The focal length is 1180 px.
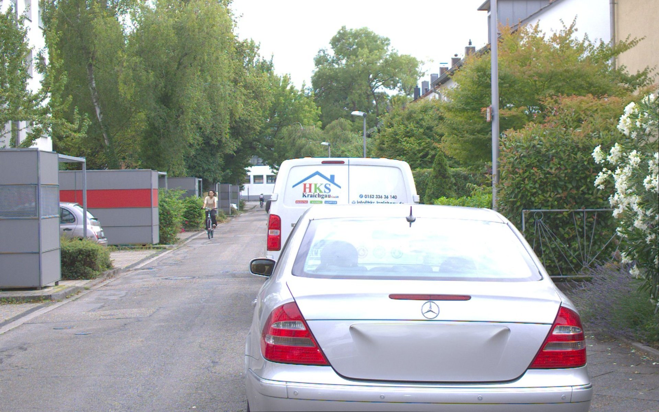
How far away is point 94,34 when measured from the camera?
49555mm

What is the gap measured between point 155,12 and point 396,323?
43.2m

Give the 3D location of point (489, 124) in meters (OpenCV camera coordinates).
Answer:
(2.62, -1.25, 18.96)

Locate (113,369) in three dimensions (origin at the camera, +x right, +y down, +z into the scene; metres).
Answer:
(-1.87, 1.46, 10.31)

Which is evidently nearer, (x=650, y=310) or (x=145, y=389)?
(x=145, y=389)

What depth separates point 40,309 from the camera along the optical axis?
16568mm

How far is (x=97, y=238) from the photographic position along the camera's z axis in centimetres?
2355

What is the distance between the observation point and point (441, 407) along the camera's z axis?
535 centimetres

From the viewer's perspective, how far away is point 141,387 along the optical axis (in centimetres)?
931

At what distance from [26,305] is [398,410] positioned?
1300 cm

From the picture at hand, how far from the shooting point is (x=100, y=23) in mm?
48814

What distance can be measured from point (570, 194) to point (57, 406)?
327 inches

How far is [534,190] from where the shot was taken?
15.0 m

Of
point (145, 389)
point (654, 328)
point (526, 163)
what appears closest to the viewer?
point (145, 389)

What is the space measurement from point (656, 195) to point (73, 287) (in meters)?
11.9

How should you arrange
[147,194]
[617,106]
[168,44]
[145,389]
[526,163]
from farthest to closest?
[168,44]
[147,194]
[617,106]
[526,163]
[145,389]

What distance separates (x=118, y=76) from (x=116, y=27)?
2724mm

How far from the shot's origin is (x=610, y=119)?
15.5 meters

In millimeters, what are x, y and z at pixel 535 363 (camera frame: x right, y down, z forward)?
(974, 748, 5496)

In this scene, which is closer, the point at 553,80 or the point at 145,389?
the point at 145,389

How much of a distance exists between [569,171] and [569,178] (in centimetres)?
28

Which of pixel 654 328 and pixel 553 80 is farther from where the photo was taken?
pixel 553 80

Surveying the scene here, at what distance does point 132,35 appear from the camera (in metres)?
47.8
